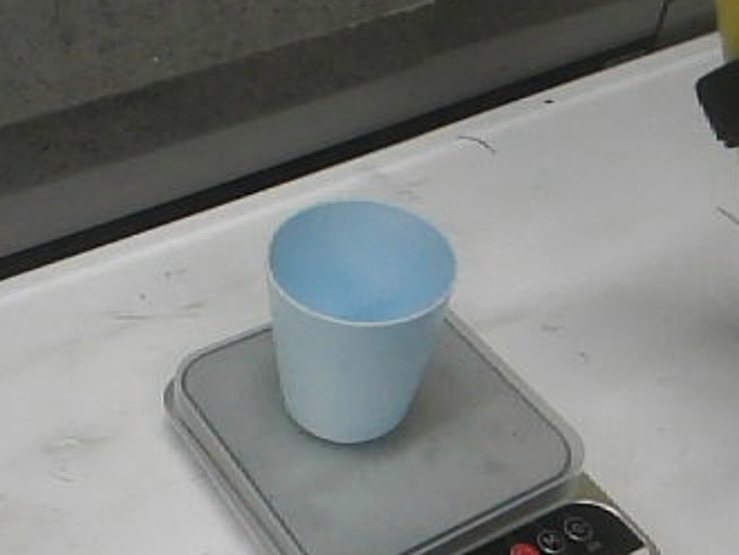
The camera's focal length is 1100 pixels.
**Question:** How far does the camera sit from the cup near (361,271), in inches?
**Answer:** approx. 18.1 in

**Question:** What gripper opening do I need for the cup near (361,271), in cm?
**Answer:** approx. 6.4 cm

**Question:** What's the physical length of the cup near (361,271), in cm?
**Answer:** approx. 9.8 cm

